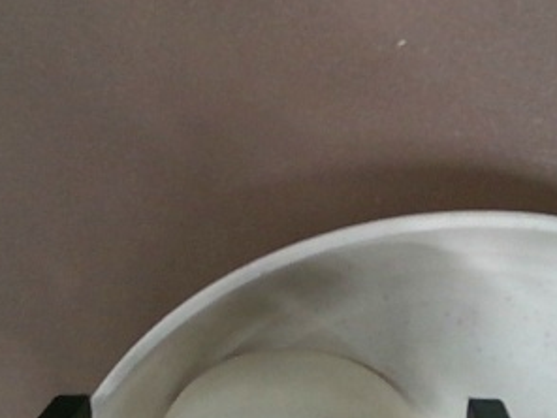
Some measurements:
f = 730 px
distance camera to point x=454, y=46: 6.1 inches
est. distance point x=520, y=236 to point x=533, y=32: 1.7 inches
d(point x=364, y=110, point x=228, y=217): 1.6 inches
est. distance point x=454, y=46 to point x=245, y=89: 1.8 inches
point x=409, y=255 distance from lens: 6.3 inches
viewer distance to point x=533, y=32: 5.9 inches
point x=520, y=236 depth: 6.0 inches
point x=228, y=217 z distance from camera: 6.8 inches
